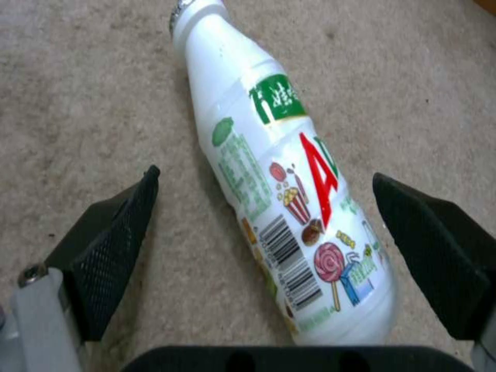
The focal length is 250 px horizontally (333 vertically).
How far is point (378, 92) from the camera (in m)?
0.244
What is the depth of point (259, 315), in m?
0.131
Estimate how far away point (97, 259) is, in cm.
7.5
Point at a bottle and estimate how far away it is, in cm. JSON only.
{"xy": [321, 257], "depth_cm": 9.8}
